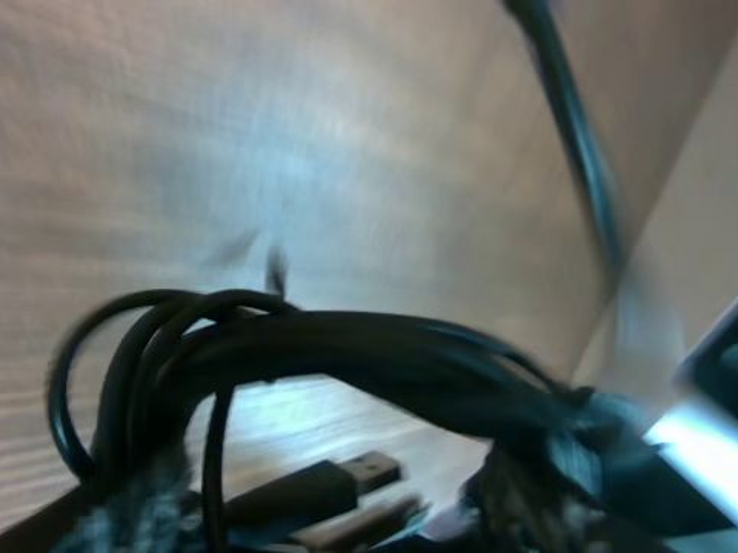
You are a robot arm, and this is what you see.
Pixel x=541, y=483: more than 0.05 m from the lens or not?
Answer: Yes.
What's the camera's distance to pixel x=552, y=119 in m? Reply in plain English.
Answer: About 0.436 m from the camera.
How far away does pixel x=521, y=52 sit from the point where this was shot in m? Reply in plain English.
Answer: About 0.365 m.
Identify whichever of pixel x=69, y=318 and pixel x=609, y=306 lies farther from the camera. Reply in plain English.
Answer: The farther one is pixel x=609, y=306.
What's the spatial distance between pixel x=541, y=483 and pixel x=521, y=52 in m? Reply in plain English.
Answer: About 0.359 m.
